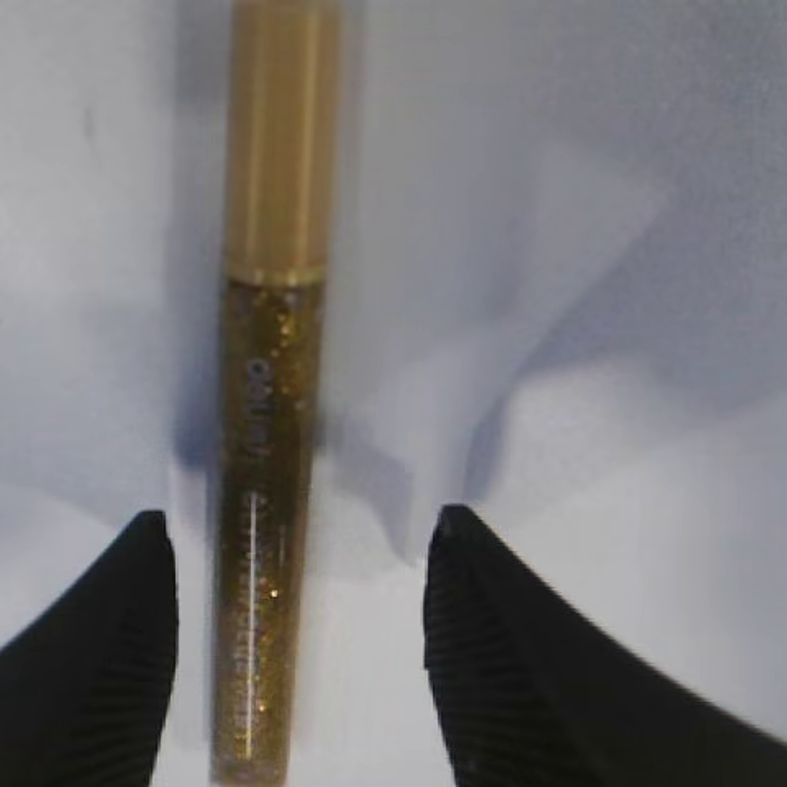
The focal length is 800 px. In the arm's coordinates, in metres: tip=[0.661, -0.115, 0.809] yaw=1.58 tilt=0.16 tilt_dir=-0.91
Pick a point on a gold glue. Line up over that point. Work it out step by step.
Gold glue: pixel (268, 410)
Going straight down, the gripper lands at: (296, 531)
Error right in the picture: about -0.004 m
Error up in the picture: about 0.022 m
Picture right, in the arm's axes = (cos(yaw), sin(yaw)) = (cos(1.58), sin(1.58)) = (-0.009, 1.000)
Picture up, in the arm's axes = (-sin(yaw), cos(yaw)) = (-1.000, -0.009)
Move = error right * picture right + error up * picture up = -0.004 * (-0.009, 1.000) + 0.022 * (-1.000, -0.009) = (-0.022, -0.004) m
New position = tip + move = (0.661, -0.115) + (-0.022, -0.004) = (0.639, -0.119) m
Distance to move = sqrt((-0.022)^2 + (-0.004)^2) = 0.022 m
Already lined up (within 0.02 m)? 0.022 >= 0.02, so no
